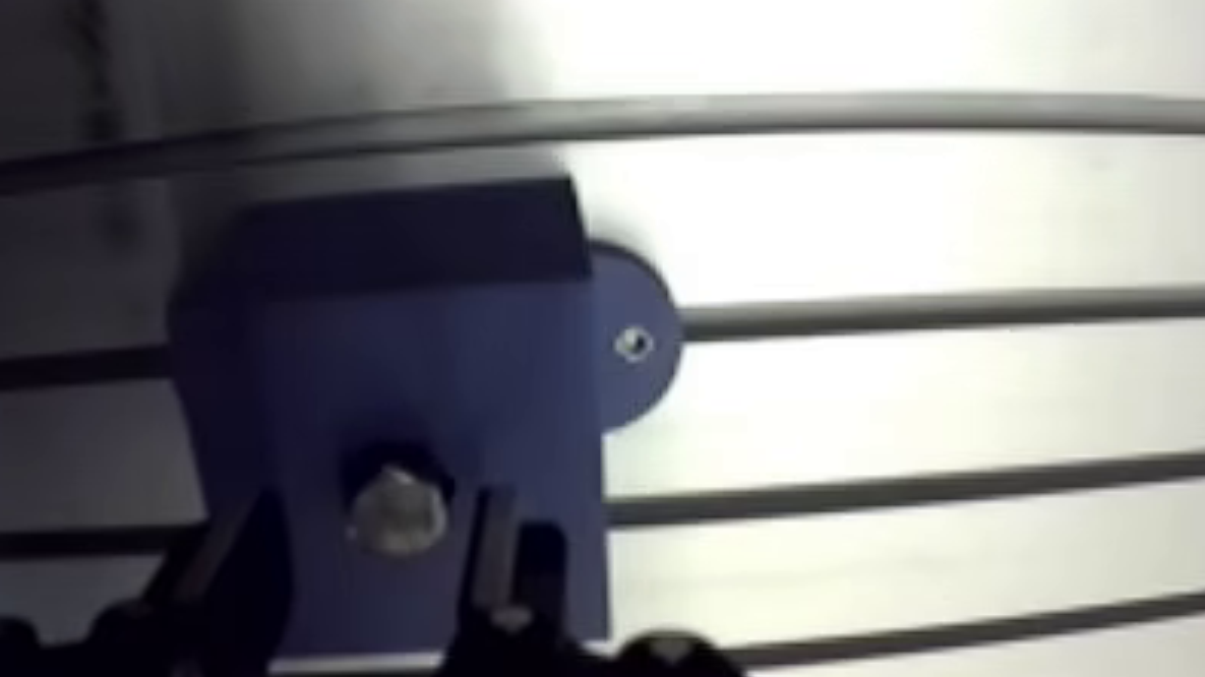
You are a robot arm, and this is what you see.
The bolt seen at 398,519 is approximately 0.7 inches in width.
